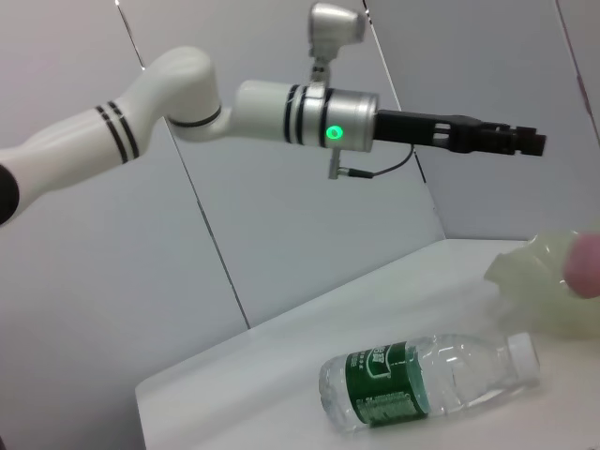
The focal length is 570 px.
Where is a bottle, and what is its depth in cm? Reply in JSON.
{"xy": [426, 382], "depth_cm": 46.7}
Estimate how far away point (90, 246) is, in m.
0.89
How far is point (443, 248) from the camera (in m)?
1.00
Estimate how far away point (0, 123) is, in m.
0.85
